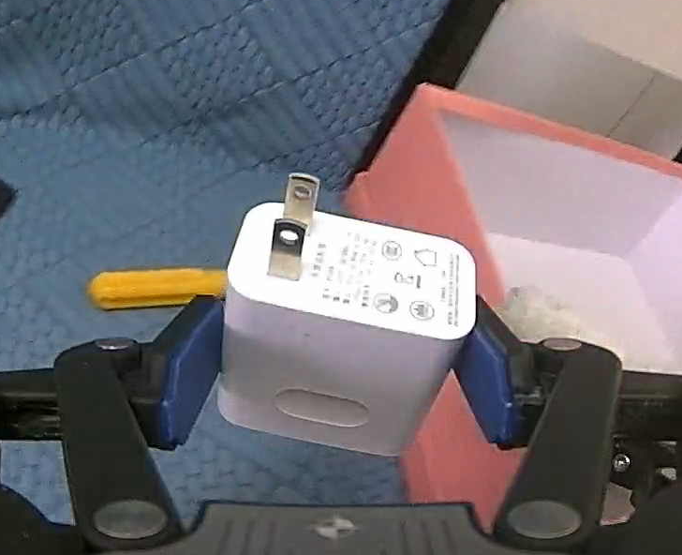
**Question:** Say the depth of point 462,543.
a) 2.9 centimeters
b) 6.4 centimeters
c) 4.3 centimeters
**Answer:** b

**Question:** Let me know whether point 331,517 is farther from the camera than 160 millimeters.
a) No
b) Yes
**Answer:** a

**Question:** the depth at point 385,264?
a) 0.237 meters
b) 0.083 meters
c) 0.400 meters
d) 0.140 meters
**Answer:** d

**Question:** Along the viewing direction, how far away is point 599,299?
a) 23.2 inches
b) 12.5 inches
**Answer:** a

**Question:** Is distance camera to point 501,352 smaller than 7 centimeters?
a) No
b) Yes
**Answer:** a

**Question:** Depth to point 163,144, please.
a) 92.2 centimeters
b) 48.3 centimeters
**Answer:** b

